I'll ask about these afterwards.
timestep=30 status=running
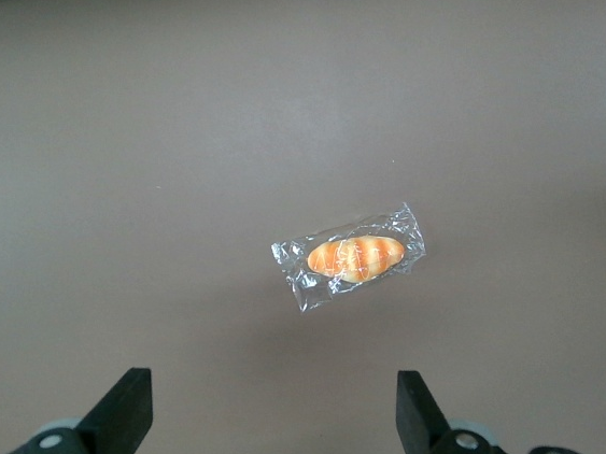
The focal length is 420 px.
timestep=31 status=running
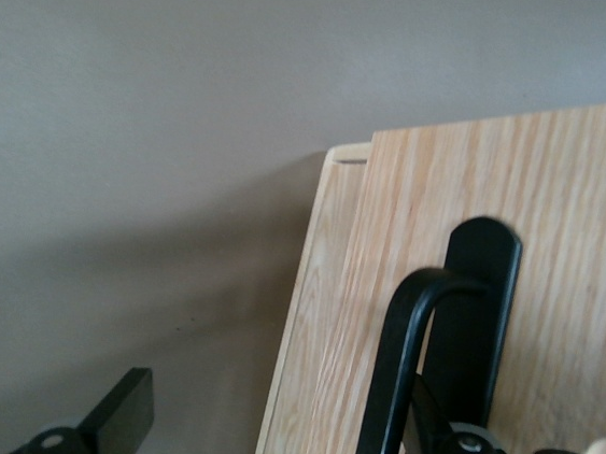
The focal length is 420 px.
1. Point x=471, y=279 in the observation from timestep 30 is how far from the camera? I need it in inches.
Point x=471, y=279 in the observation from timestep 30 is at a depth of 23.7 inches.
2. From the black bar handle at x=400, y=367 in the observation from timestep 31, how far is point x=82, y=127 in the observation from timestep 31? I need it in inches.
Between the black bar handle at x=400, y=367 in the observation from timestep 31 and point x=82, y=127 in the observation from timestep 31, the distance is 10.6 inches.
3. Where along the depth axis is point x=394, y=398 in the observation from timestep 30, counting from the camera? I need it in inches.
In camera coordinates, point x=394, y=398 in the observation from timestep 30 has a depth of 24.2 inches.
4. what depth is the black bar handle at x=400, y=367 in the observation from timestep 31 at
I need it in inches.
Along the camera's viewing axis, the black bar handle at x=400, y=367 in the observation from timestep 31 is 5.2 inches out.
